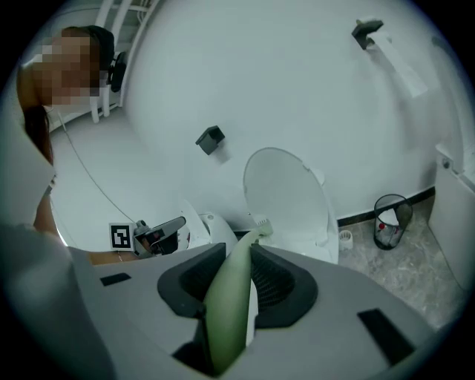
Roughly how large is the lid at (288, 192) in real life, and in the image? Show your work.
True span ≈ 35.8 cm
Opposite edges: (243, 184), (326, 200)
Span in pixels = sqrt((326 - 243)^2 + (200 - 184)^2) = 85 px
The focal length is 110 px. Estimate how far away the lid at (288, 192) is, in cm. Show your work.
Distance = focal length * true span / span in pixels = 110 * 35.8 / 85 = 46.3 cm
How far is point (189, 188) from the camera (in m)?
1.288
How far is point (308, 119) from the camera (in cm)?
46.1
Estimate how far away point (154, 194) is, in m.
1.254
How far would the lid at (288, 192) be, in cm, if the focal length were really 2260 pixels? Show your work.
Distance = focal length * true span / span in pixels = 2260 * 35.8 / 85 = 951.9 cm
